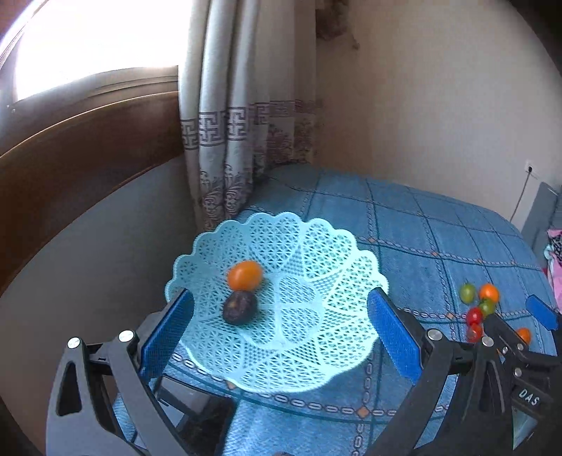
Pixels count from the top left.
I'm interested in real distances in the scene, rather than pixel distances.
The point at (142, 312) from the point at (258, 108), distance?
44.1 cm.

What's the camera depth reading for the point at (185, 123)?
27.1 cm.

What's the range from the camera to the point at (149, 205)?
28.9 cm.

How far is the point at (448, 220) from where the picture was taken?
39.5 cm.

